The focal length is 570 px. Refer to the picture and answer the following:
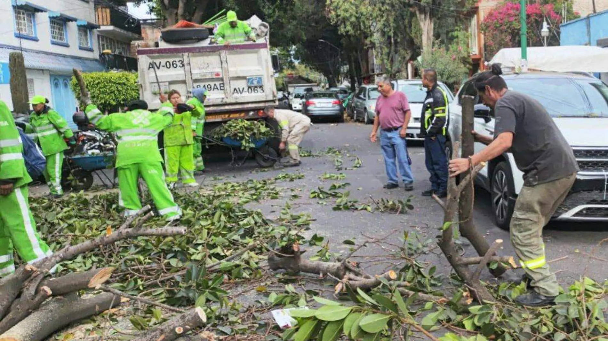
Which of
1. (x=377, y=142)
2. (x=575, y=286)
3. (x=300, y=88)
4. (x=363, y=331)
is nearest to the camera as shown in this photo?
(x=363, y=331)

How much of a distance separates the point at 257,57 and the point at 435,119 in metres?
5.25

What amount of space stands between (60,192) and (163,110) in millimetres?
3547

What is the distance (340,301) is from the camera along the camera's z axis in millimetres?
4273

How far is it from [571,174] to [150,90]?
30.5ft

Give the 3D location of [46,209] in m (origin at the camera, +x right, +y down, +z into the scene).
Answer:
(-3.55, 0.54, 7.93)

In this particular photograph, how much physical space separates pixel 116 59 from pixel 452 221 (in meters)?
30.9

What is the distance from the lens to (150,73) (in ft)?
38.6

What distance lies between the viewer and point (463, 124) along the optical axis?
4238mm

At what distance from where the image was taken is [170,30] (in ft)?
39.1

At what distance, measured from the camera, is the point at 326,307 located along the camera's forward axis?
3.42 metres

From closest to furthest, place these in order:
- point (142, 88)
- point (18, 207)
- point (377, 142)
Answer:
point (18, 207) < point (142, 88) < point (377, 142)

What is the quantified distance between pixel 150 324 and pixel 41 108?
6673mm

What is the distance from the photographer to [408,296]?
13.2 feet

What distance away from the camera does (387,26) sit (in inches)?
1175

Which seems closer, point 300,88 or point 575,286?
point 575,286

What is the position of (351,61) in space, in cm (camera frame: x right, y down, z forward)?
(363, -838, 4425)

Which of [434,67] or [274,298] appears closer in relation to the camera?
[274,298]

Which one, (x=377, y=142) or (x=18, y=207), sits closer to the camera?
(x=18, y=207)

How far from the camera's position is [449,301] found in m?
4.01

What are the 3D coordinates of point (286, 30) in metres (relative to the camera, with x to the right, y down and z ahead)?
(-0.83, -6.78, 27.88)

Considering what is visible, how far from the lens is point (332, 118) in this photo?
26375mm

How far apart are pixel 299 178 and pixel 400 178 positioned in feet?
6.01
